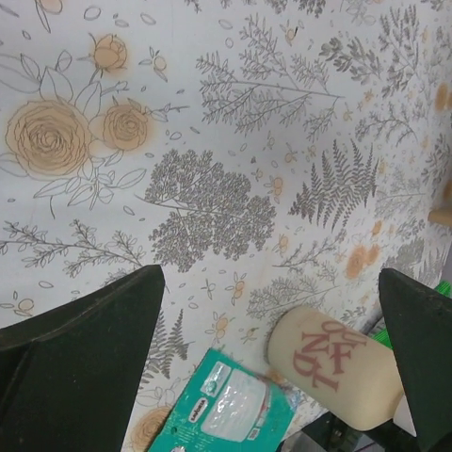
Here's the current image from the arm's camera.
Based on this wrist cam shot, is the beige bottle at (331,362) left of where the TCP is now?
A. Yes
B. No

B.

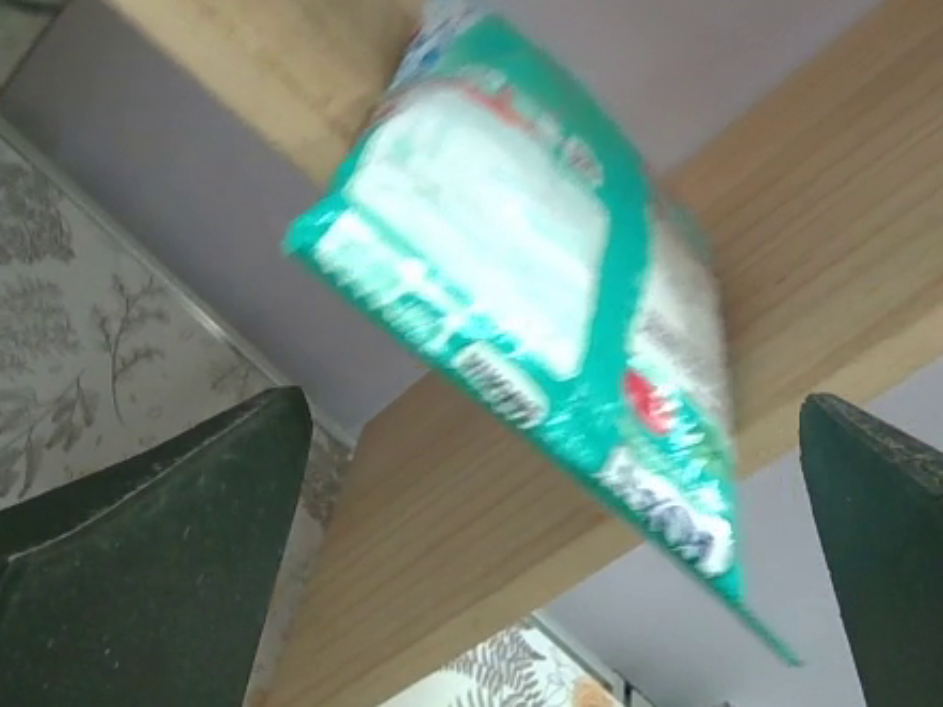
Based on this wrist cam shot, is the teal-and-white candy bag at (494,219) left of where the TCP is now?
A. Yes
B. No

A.

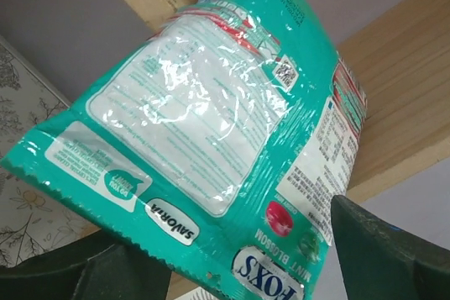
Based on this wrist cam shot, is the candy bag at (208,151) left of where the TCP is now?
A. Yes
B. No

A.

